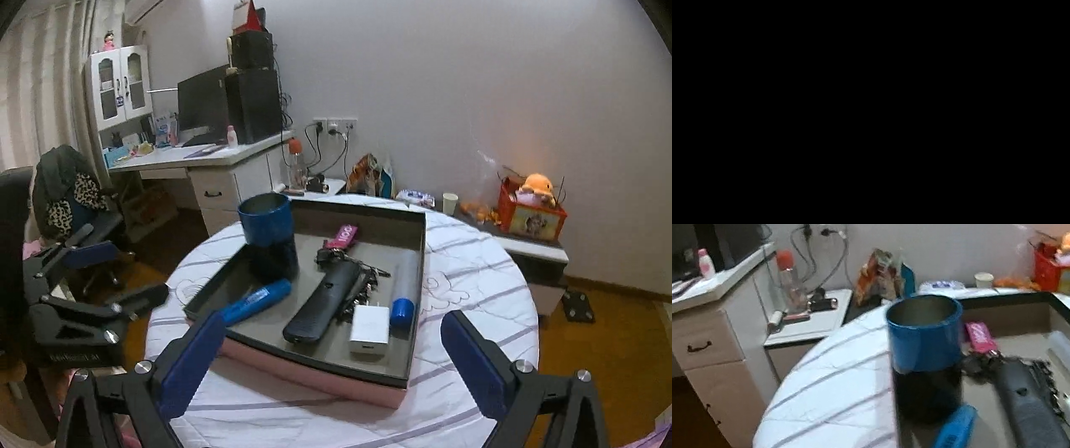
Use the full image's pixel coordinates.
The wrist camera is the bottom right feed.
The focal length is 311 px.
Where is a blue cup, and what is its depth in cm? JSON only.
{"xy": [924, 341], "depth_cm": 25.0}
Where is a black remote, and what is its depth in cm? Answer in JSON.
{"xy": [1031, 416], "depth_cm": 26.7}
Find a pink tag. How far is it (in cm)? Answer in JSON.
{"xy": [979, 336], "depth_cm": 38.3}
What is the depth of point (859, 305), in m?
1.244
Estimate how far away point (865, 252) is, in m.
1.223
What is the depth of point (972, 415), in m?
0.286
